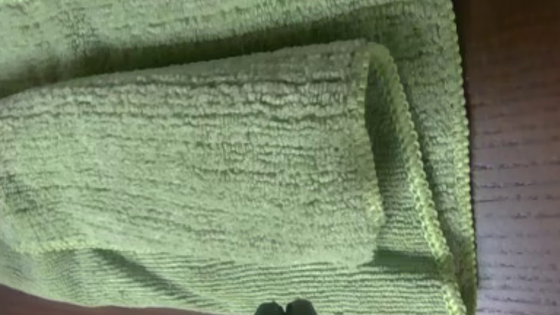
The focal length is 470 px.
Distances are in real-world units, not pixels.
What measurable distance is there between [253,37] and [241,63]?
0.013 metres

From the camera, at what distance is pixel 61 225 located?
0.182m

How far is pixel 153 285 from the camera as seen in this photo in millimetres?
183

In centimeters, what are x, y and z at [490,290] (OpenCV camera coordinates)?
(6.3, 4.0, 14.0)

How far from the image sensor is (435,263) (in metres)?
0.135

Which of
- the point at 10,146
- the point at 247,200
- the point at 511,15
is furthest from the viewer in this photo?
the point at 10,146

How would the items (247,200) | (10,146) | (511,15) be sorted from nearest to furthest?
1. (511,15)
2. (247,200)
3. (10,146)

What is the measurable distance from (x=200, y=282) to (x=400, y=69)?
0.342 ft

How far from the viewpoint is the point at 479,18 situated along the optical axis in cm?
11.6

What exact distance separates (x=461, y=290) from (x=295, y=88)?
7.9 cm

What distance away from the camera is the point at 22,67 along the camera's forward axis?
18.1cm

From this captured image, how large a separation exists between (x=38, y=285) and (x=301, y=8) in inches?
6.86

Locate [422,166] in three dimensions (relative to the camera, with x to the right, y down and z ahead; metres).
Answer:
(0.038, 0.003, 0.126)

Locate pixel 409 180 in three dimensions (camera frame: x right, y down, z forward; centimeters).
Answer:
(3.4, 0.6, 12.6)

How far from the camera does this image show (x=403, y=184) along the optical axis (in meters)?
0.127

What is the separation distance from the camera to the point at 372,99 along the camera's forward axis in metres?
0.118

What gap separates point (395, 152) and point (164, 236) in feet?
0.267

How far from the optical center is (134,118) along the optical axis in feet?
0.454

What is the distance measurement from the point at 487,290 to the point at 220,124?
0.304 ft

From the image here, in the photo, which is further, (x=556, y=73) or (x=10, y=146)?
(x=10, y=146)

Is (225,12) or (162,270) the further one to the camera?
(162,270)

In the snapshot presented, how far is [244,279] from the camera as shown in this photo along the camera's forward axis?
0.535 feet
